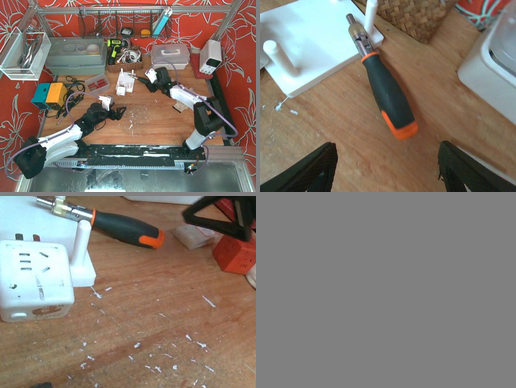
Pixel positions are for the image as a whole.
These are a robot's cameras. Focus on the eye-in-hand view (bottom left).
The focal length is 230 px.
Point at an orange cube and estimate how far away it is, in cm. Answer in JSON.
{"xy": [237, 254], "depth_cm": 40.6}
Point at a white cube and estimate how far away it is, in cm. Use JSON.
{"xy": [31, 286], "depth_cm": 18.1}
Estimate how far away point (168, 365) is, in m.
0.257
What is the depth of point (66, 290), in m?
0.195
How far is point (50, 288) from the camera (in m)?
0.188
